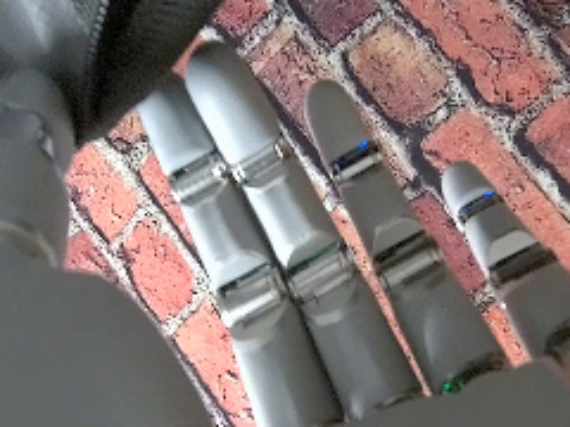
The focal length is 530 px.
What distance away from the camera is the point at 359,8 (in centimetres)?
48.2

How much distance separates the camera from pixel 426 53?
46.3 centimetres

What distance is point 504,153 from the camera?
434mm

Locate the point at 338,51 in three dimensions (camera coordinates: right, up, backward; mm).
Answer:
(50, 130, -482)

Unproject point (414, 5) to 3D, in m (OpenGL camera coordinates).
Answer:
(0.115, 0.164, -0.472)

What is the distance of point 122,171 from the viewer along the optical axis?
52.6cm

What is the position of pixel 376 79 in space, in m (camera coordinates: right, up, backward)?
(0.082, 0.106, -0.469)

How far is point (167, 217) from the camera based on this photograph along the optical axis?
1.658 ft

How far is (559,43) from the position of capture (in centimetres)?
43.9

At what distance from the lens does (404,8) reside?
1.555 feet

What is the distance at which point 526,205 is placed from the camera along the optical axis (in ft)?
1.390

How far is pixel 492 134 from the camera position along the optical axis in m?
0.440
